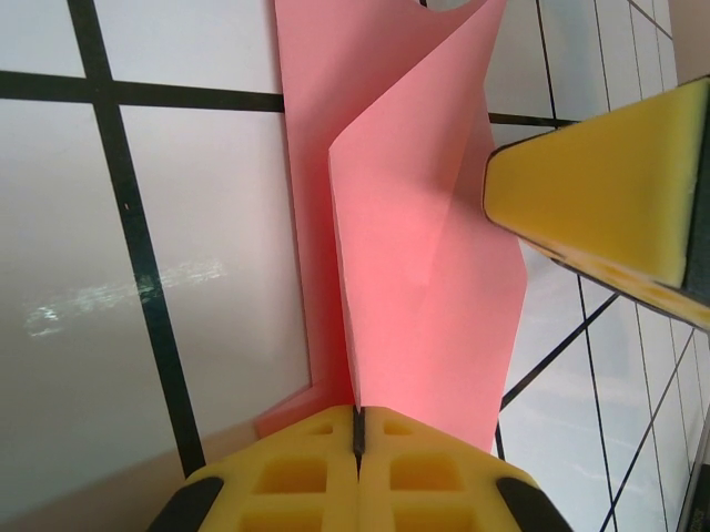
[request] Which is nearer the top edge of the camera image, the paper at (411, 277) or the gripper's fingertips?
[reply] the paper at (411, 277)
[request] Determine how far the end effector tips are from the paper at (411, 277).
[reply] 4.2 cm
